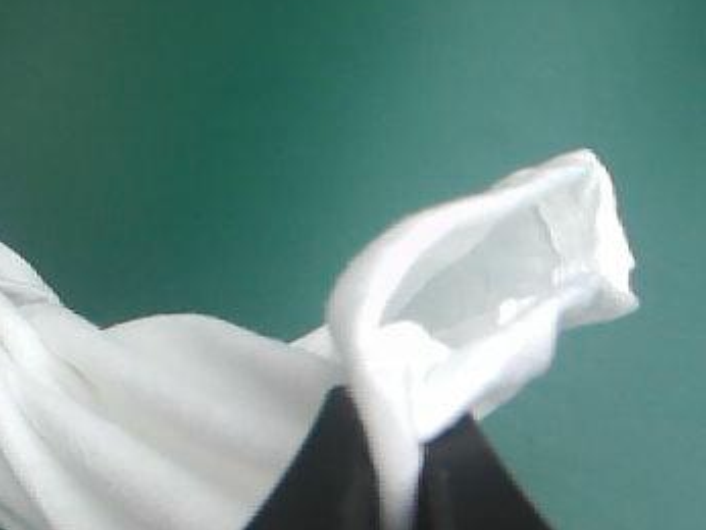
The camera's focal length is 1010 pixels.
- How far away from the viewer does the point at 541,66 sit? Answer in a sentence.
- The camera sees the point at 541,66 at a depth of 52.8 cm.
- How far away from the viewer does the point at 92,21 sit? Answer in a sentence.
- The camera sees the point at 92,21 at a depth of 54.9 cm.
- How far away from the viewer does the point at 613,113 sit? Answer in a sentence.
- The camera sees the point at 613,113 at a depth of 51.6 cm.
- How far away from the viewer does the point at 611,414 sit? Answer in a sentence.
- The camera sees the point at 611,414 at a depth of 45.9 cm.
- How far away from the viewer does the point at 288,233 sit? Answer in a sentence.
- The camera sees the point at 288,233 at a depth of 49.9 cm.
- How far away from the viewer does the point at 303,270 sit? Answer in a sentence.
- The camera sees the point at 303,270 at a depth of 49.1 cm.
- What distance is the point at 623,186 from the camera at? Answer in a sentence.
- As far as I can tell, the point at 623,186 is 50.0 cm from the camera.
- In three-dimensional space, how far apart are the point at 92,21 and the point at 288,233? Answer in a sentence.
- The estimated distance from the point at 288,233 to the point at 92,21 is 16.9 cm.
